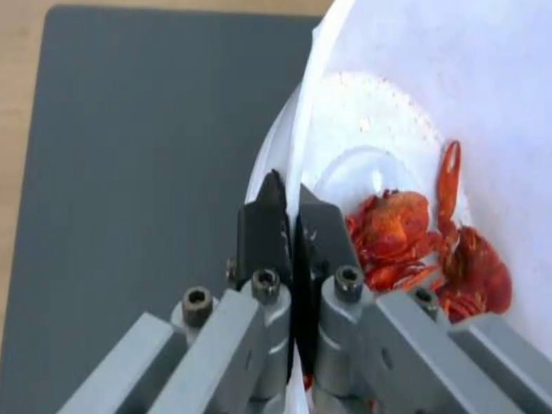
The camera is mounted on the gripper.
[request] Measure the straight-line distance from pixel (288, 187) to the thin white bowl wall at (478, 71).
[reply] 17 cm
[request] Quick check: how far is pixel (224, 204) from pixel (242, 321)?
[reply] 25 cm
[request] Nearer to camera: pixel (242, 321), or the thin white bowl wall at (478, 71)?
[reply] pixel (242, 321)
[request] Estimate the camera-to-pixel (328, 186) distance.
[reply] 21 cm
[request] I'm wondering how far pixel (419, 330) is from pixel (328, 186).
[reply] 14 cm
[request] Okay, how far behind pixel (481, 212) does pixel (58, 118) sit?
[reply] 7 cm
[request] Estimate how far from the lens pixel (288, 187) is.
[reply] 12 cm
